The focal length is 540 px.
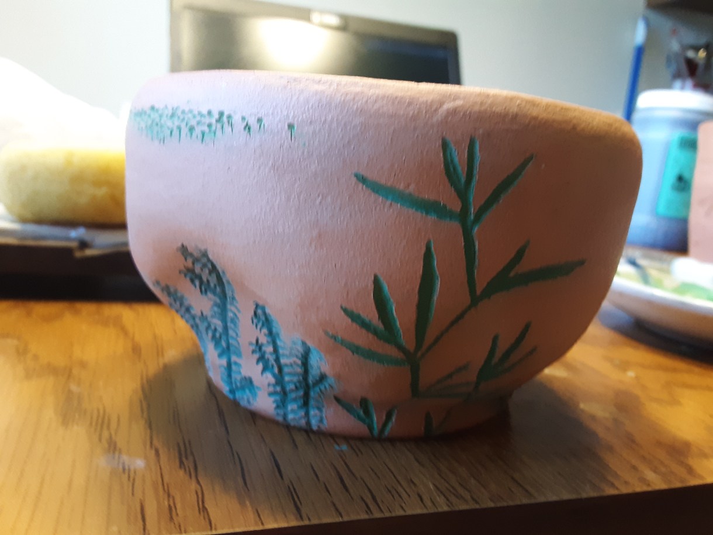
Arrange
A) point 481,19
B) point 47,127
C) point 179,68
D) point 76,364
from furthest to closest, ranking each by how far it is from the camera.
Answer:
1. point 481,19
2. point 179,68
3. point 47,127
4. point 76,364

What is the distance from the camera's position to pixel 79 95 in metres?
0.55

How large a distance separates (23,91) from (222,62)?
0.50 ft

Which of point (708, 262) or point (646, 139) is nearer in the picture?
point (708, 262)

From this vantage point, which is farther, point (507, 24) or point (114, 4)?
point (507, 24)

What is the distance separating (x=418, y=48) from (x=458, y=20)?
0.58 feet

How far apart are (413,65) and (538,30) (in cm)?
28

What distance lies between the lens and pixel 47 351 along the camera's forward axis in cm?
22

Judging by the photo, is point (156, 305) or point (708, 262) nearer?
point (156, 305)

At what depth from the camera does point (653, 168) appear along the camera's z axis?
2.00 feet

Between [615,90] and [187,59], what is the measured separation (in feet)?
2.00

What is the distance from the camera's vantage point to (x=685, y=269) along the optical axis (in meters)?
0.38

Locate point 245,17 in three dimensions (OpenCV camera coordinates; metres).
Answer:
(-0.10, -0.22, 0.48)

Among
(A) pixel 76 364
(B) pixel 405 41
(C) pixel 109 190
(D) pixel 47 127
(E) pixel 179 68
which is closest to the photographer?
(A) pixel 76 364

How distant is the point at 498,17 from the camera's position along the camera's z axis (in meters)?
0.68

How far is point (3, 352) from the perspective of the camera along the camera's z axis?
0.21 m

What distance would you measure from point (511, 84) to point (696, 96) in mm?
220

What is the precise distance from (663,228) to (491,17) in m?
0.33

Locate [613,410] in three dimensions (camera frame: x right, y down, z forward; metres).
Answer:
(0.10, 0.05, 0.21)

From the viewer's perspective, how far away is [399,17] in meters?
0.64

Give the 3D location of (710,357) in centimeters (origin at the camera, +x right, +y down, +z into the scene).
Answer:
(19, 5, 29)

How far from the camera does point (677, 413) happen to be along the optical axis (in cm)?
21

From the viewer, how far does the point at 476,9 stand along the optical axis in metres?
0.67
